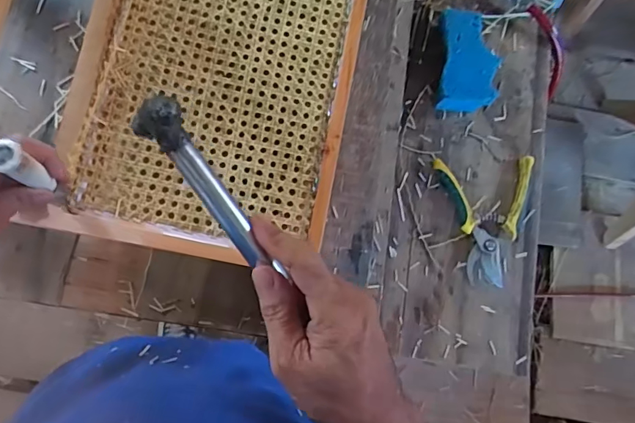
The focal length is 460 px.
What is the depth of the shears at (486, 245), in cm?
64.0
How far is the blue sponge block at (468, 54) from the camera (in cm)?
64.8
